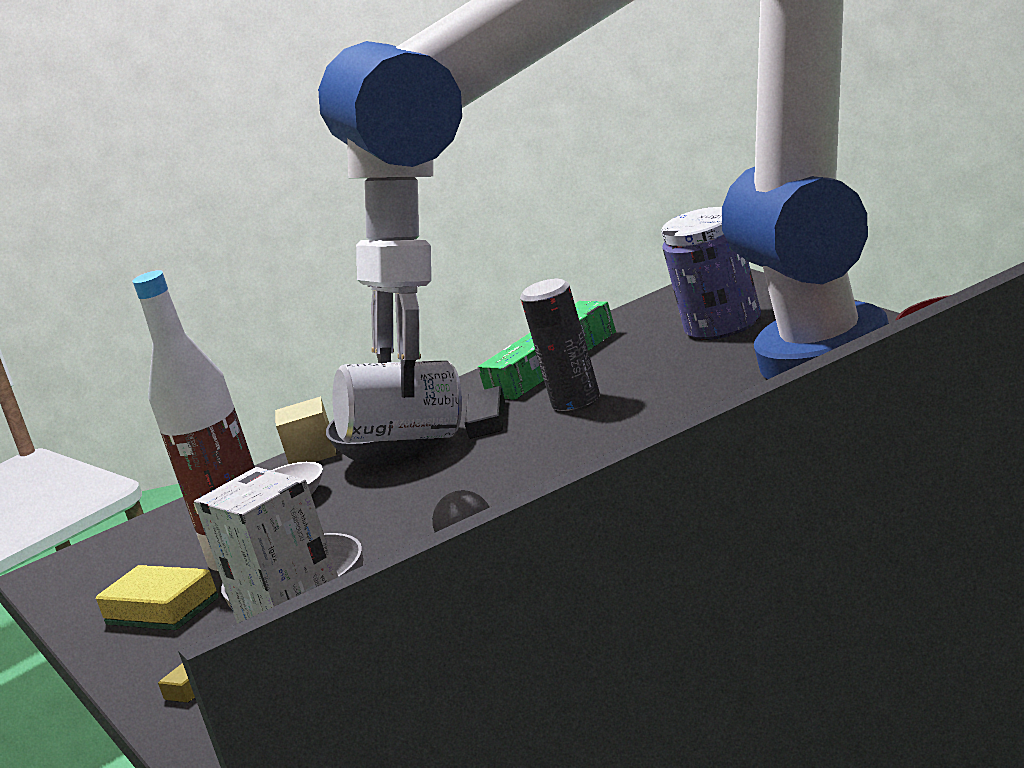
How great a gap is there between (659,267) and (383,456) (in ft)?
7.834

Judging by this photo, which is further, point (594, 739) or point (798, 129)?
point (798, 129)

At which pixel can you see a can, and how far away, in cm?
[560, 345], 236.5 cm

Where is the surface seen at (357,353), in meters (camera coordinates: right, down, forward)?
(-0.328, -0.065, 4.842)

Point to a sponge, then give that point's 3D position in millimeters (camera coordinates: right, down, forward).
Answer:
(157, 597), at (-335, 202, 2156)

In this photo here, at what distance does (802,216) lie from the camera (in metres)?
2.226

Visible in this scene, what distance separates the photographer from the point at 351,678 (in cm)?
152.2

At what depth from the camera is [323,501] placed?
2.354 metres

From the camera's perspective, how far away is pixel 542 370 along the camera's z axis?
239.2 centimetres

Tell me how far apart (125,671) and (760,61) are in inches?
33.38

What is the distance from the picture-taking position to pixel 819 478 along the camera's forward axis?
1654 mm

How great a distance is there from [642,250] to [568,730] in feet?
10.242

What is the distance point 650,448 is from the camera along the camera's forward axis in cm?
158.7

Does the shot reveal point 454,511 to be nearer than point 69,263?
Yes

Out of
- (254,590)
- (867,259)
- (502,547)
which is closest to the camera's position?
(502,547)

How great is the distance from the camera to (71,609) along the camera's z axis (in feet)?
7.448

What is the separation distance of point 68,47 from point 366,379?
8.965 feet

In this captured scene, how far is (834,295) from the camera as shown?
228.0 centimetres

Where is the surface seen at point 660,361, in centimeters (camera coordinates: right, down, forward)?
(16.0, -2.4, 246.3)
